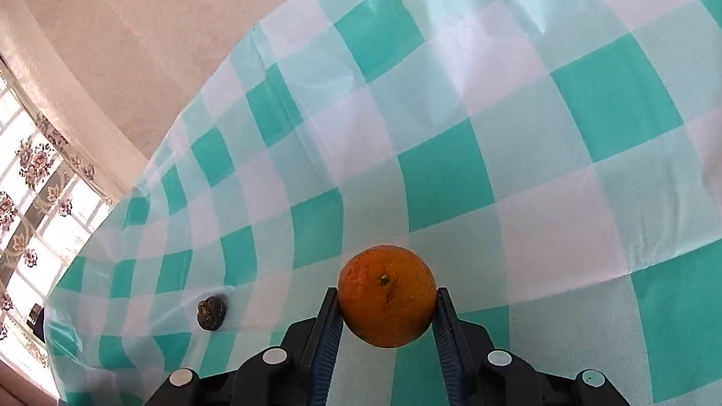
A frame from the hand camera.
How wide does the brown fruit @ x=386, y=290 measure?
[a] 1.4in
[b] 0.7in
[a] 1.4in
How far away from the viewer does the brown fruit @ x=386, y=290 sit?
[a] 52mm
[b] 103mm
[b] 103mm
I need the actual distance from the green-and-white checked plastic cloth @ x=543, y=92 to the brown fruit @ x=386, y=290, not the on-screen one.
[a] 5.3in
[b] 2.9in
[a] 5.3in
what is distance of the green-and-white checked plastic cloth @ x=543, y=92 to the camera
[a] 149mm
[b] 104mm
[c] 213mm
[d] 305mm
[a] 149mm
